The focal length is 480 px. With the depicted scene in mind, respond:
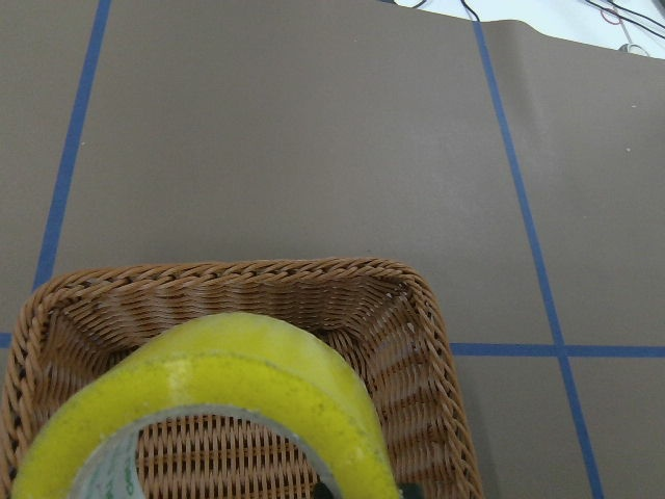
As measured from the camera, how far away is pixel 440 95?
504 mm

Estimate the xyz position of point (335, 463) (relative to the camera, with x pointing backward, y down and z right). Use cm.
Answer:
(-12.1, 5.3, 0.1)

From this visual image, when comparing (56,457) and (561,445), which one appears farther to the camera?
(561,445)

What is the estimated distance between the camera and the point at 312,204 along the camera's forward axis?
407mm

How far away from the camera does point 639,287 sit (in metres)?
0.458

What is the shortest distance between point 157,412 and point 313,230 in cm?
28.2

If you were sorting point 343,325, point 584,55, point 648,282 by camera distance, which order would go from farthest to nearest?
point 584,55
point 648,282
point 343,325

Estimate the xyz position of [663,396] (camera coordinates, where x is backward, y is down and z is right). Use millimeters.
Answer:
(-411, 124, 283)

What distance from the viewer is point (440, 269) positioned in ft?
1.348

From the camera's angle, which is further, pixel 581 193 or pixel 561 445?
pixel 581 193

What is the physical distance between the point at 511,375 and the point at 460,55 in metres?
0.355

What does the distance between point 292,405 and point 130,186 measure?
304 mm

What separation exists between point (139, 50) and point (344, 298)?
0.973 feet

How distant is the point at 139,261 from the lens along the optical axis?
348 millimetres

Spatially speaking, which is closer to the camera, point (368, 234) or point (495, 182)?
point (368, 234)

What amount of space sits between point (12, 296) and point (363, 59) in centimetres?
37.9

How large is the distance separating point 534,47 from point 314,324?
0.463 metres

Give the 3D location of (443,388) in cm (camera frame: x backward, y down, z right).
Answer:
(-29.3, 8.3, 6.7)

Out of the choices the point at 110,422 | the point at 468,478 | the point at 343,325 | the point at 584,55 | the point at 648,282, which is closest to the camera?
the point at 110,422

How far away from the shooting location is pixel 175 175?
1.267 ft

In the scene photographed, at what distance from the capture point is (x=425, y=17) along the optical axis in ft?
1.823

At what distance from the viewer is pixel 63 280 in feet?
0.874

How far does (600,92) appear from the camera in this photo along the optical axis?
0.578 metres
